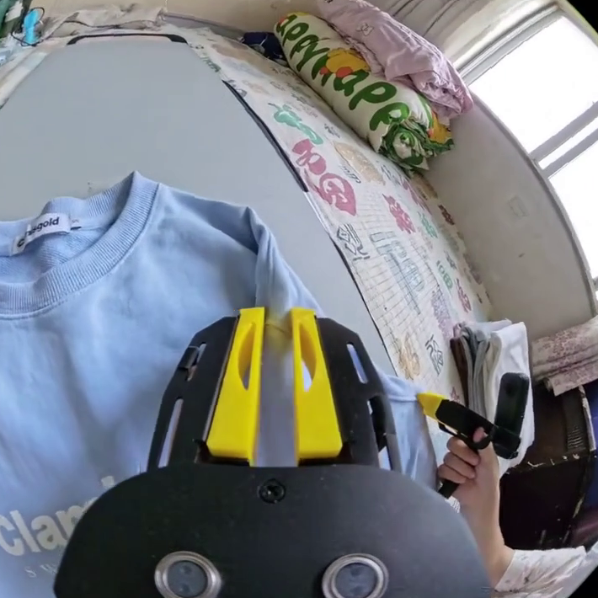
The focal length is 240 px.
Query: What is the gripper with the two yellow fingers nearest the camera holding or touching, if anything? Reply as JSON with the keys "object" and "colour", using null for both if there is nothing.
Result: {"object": "sweatshirt", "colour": "light blue"}
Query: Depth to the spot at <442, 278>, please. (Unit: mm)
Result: 978
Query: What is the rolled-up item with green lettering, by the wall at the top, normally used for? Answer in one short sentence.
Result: It looks like rolled-up bedding, which is normally used for keeping warm or comfortable while sleeping.
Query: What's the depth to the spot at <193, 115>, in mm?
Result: 454
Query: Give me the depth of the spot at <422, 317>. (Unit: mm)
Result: 677
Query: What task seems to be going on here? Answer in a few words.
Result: Folding or arranging clothing
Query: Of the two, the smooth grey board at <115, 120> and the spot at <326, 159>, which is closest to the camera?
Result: smooth grey board at <115, 120>
